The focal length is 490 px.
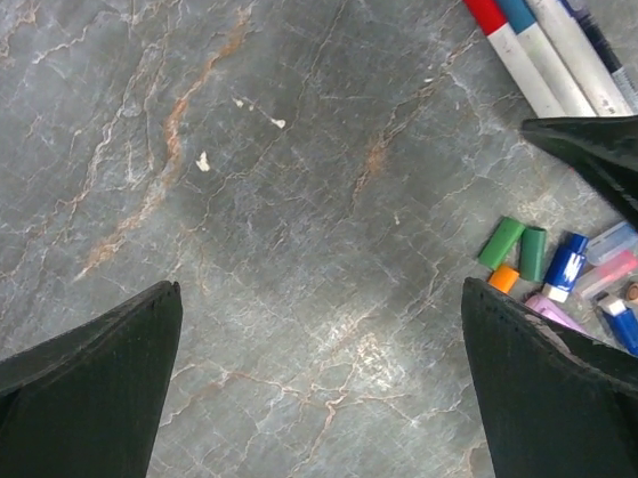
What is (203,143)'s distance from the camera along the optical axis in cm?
27.2

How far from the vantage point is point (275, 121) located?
0.890ft

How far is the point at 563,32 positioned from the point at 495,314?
20.6cm

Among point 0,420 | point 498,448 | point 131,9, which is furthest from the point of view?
point 131,9

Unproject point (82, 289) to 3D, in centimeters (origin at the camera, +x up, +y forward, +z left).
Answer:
(-2.9, 28.6, 13.6)

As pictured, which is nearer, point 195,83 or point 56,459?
point 56,459

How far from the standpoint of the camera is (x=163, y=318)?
0.437 ft

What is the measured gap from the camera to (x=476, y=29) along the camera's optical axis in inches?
10.42

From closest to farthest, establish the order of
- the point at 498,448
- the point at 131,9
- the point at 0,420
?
the point at 0,420, the point at 498,448, the point at 131,9

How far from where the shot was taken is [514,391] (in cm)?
10.7

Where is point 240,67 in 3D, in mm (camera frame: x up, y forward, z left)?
(93, 266, 43)

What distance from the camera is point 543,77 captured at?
0.262 m

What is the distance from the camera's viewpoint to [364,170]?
0.909 feet

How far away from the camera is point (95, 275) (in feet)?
0.933

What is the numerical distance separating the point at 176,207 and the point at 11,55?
4.62 inches

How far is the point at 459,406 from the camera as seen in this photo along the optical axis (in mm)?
304

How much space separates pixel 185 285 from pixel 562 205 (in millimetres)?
223

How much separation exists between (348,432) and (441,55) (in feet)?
0.751

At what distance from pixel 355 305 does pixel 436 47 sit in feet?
0.499

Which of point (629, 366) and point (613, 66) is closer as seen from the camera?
point (629, 366)

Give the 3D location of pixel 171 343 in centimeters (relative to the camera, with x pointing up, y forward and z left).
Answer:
(-3.0, 14.1, 4.2)

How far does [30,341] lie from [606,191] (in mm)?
316

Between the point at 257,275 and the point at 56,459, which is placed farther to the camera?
the point at 257,275
